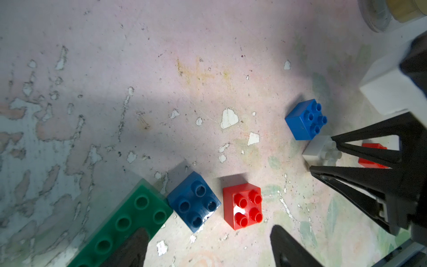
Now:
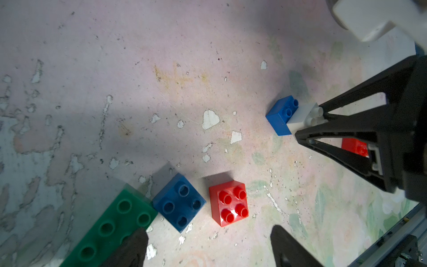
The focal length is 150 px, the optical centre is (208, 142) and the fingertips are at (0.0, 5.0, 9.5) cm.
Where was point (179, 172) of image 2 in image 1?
[195, 171]
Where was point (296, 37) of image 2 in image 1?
[323, 37]
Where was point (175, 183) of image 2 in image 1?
[192, 182]
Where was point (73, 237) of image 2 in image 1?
[88, 227]
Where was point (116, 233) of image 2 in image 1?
[132, 229]
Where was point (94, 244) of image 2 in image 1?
[110, 238]
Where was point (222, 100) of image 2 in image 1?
[242, 99]
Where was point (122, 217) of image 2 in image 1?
[139, 213]
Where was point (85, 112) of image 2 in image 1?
[106, 102]
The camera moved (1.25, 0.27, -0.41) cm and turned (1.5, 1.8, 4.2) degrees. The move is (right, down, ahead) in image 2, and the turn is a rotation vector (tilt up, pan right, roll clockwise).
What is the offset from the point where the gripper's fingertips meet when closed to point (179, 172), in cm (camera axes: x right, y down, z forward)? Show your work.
In image 1: (195, 171)
Lens distortion: small
Without the rotation = (195, 171) rotated by (-1.5, -1.8, -4.2) degrees = (192, 176)
Shift in x = 192 - 179 = 13 px
Pixels from centre = 192 - 208 = -16 px
Depth = (focal length * move right - pixels from centre * move ahead) / shift = (150 * 1.25 - (-16) * (-0.41)) / 13 = (187.5 - 6.56) / 13 = 180.94 / 13 = 13.9 cm
Right of the camera ~ -2.7 cm
Down from the camera ~ 2.6 cm
Offset = (right, down, depth) - fingertips = (-2.7, 2.6, 13.9) - (0.0, 5.0, 9.5) = (-2.7, -2.4, 4.4) cm
Between the fingers? no
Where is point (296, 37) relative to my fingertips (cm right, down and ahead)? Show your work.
In image 1: (323, 37)
Lens distortion: small, but non-square pixels can throw off triangulation
Depth by eye ~ 20.7 cm
Right of the camera ~ 12.2 cm
Down from the camera ~ -13.6 cm
Offset = (right, down, depth) - fingertips = (12.2, -13.6, 20.7) - (0.0, 5.0, 9.5) = (12.2, -18.6, 11.2) cm
Between the fingers? no
